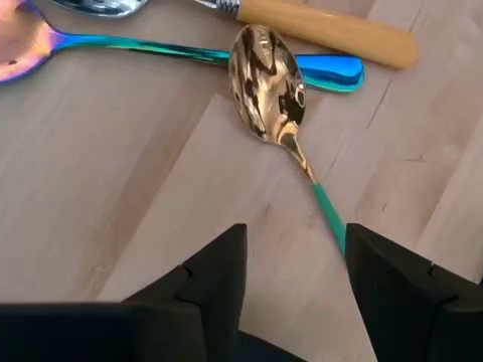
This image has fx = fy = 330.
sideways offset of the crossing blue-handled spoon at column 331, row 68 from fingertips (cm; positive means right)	2.1
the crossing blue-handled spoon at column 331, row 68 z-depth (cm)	16.1
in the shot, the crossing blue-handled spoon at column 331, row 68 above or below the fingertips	above
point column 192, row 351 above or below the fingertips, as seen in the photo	below
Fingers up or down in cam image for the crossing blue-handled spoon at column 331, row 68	up
